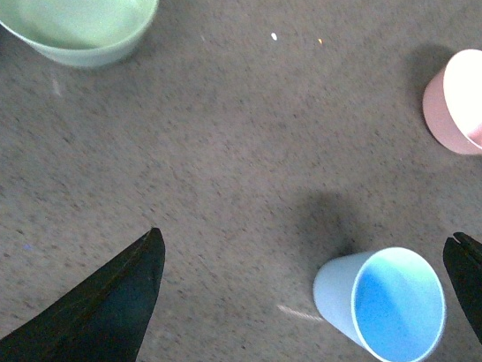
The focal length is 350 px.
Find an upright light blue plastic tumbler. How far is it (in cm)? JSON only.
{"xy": [385, 306], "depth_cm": 28.0}
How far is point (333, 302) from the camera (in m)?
0.252
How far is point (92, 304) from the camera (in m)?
0.069
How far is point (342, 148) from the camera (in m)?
0.350
